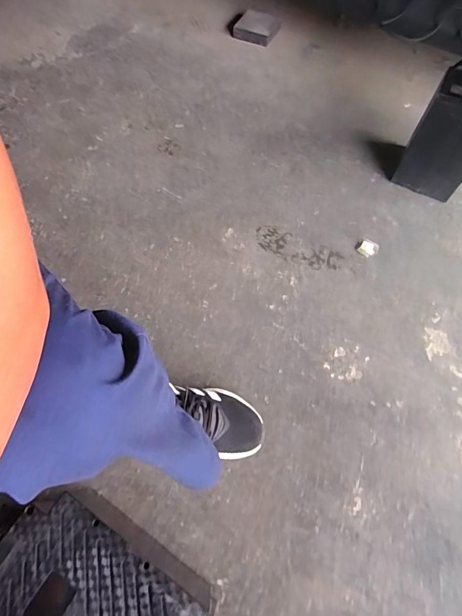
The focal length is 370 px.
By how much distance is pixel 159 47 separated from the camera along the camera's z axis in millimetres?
1232

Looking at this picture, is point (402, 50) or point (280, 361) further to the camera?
point (402, 50)

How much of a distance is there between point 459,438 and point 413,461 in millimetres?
101

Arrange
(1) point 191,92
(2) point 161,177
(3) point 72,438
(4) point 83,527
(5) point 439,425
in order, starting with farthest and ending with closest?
(1) point 191,92, (2) point 161,177, (5) point 439,425, (4) point 83,527, (3) point 72,438

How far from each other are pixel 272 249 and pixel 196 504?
53.5 cm

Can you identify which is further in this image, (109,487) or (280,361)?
(280,361)

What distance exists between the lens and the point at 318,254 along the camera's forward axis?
0.869 meters

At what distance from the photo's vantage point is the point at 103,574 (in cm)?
47.8

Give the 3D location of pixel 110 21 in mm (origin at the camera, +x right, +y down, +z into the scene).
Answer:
(-457, -1088, 1282)

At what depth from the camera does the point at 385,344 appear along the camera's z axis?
2.548ft

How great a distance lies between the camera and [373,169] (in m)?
0.995

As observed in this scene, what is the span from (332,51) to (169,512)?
1465mm

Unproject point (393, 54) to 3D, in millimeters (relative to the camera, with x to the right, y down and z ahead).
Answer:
(587, -917, 1220)

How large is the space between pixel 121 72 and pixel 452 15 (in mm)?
1044

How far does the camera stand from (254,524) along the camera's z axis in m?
0.638

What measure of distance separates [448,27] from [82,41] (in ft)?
3.917

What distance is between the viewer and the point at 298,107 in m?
1.132

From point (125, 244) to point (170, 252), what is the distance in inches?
4.30

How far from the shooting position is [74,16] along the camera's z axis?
4.314 ft

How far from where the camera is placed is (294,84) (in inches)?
46.24

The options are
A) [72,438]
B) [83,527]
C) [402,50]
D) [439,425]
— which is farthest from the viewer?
[402,50]

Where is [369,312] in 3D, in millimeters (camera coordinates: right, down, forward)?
(302, 5, 806)

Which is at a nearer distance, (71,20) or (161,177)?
(161,177)
